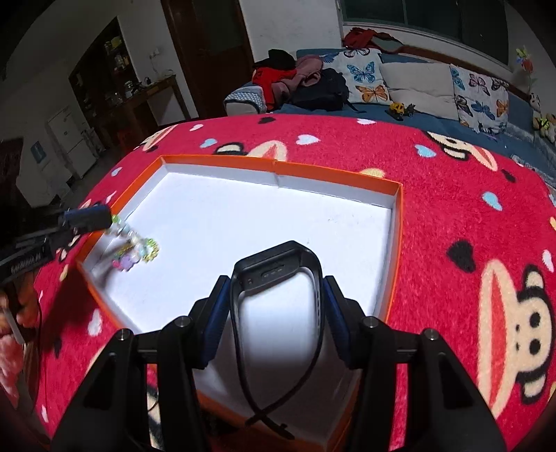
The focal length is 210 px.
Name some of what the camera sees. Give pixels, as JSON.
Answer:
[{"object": "bracelet", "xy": [137, 248]}, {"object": "black smartwatch band", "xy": [275, 268]}]

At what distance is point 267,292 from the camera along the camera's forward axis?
14.5cm

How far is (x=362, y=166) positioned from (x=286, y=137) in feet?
0.406

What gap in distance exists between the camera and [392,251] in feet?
0.423

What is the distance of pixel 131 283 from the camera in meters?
0.167

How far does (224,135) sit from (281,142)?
0.119 m

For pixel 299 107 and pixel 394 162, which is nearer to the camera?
pixel 394 162

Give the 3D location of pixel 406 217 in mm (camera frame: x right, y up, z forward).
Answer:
(114, 8, 166)

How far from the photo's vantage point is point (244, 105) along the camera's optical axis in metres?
1.054

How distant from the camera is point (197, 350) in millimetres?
65

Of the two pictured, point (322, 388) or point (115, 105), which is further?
point (115, 105)

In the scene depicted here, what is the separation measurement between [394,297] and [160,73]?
9.431ft

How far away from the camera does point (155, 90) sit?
162.1cm

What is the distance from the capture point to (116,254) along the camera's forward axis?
191mm

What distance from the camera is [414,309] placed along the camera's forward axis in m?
0.119

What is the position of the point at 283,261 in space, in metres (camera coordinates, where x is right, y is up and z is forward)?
(0.003, -0.022, 0.132)

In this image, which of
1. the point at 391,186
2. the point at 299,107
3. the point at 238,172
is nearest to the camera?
the point at 391,186

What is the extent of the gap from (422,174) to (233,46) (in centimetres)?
227.6
